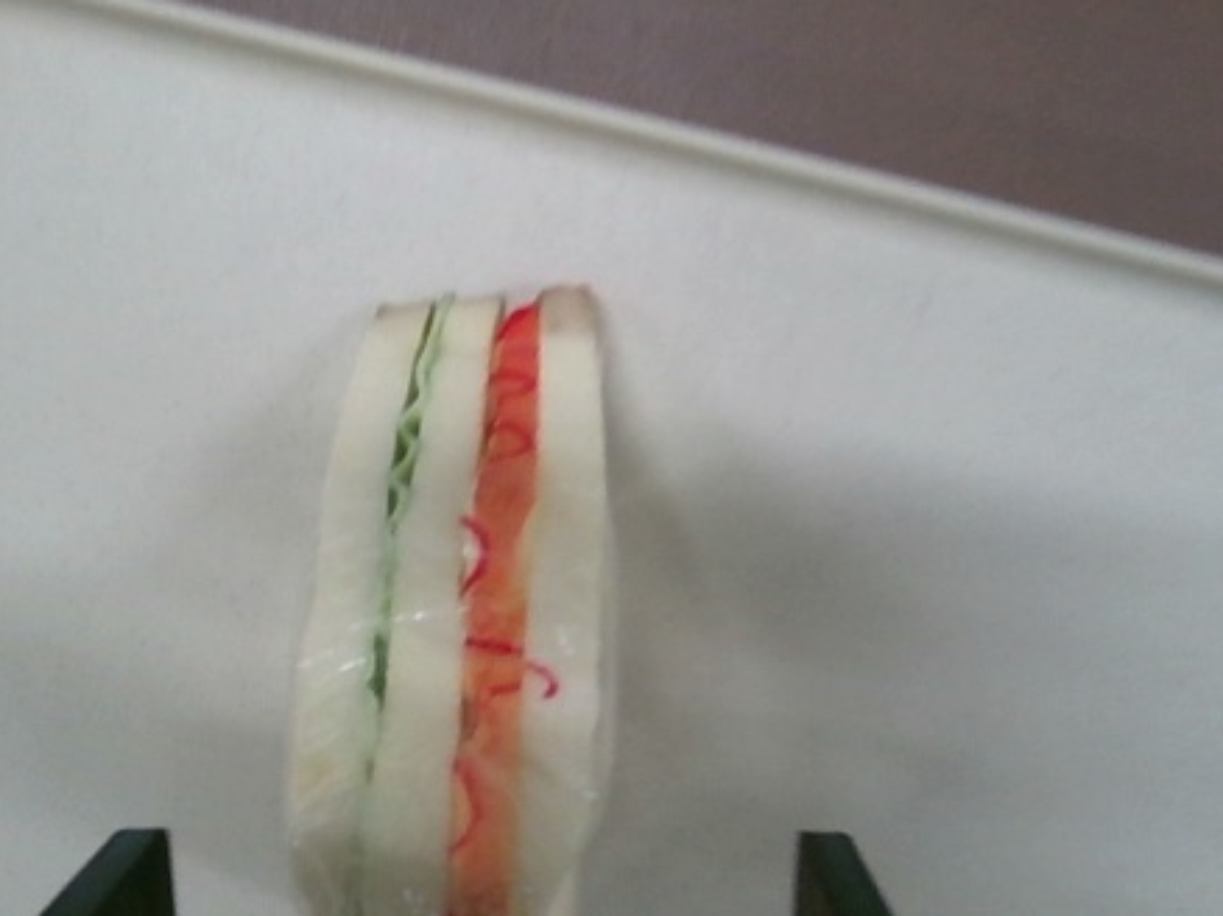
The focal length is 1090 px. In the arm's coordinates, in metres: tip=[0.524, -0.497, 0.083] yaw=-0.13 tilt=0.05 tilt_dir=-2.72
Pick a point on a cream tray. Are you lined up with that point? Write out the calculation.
Cream tray: pixel (1014, 545)
Going straight down, the gripper lands at: (494, 850)
Offset right in the picture ≈ 0.104 m
Offset up in the picture ≈ 0.028 m
Picture right, in the arm's axes = (cos(yaw), sin(yaw)) = (cos(-0.13), sin(-0.13)) = (0.992, -0.130)
Picture up, in the arm's axes = (-sin(yaw), cos(yaw)) = (0.130, 0.992)
Move = offset right × picture right + offset up × picture up = 0.104 × (0.992, -0.130) + 0.028 × (0.130, 0.992) = (0.107, 0.014) m
Goal = tip + move = (0.524, -0.497) + (0.107, 0.014) = (0.631, -0.483) m
Length of the move = √(0.107² + 0.014²) = 0.108 m
Lined up (within 0.02 m)? 0.108 ≥ 0.02, so no
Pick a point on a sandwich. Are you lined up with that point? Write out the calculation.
Sandwich: pixel (456, 713)
Going straight down, the gripper lands at: (494, 850)
Offset right in the picture ≈ -0.007 m
Offset up in the picture ≈ 0.017 m
Picture right, in the arm's axes = (cos(yaw), sin(yaw)) = (cos(-0.13), sin(-0.13)) = (0.992, -0.130)
Picture up, in the arm's axes = (-sin(yaw), cos(yaw)) = (0.130, 0.992)
Move = offset right × picture right + offset up × picture up = -0.007 × (0.992, -0.130) + 0.017 × (0.130, 0.992) = (-0.005, 0.018) m
Goal = tip + move = (0.524, -0.497) + (-0.005, 0.018) = (0.519, -0.479) m
Length of the move = √((-0.005)² + 0.018²) = 0.019 m
Lined up (within 0.02 m)? 0.019 < 0.02, so yes
